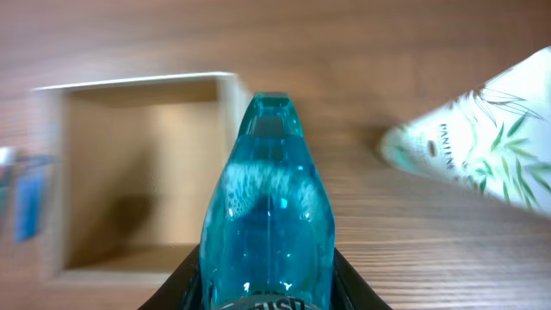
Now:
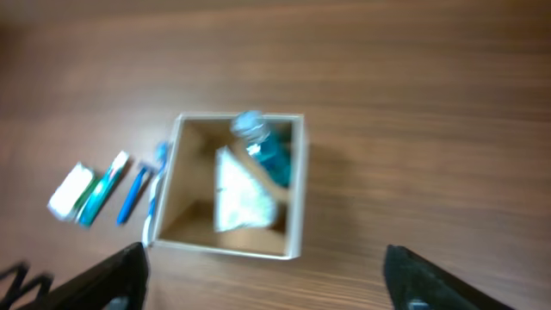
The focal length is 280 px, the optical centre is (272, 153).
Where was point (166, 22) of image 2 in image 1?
out of view
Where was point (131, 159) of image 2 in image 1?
[17, 152]
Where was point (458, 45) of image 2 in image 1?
out of view
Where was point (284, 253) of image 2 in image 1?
hidden
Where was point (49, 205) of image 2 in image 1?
out of view
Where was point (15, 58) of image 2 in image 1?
out of view
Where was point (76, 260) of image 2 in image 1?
out of view
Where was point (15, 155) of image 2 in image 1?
out of view
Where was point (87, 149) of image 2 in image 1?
out of view
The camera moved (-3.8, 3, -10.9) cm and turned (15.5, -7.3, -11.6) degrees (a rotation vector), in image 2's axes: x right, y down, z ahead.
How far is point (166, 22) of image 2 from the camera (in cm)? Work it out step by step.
Same point in image 1: out of view, so can't triangulate
Estimated depth ≈ 63.6 cm
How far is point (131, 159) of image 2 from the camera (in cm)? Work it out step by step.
Same point in image 1: (17, 152)
Lens distortion: small
With the camera's turn undone = (17, 152) rotated by (-15.5, 7.3, 11.6) degrees = (71, 181)
Disparity in x = 71 − 131 = -60 px
Pixels from centre = 71 − 272 = -201 px
Depth = (focal length × move right − pixels from centre × move ahead) ÷ disparity = (280 × (-3.8) − (-201) × (-10.9)) ÷ (-60) = (-1064 − 2190.9) ÷ (-60) = -3254.9 ÷ (-60) = 54.2 cm
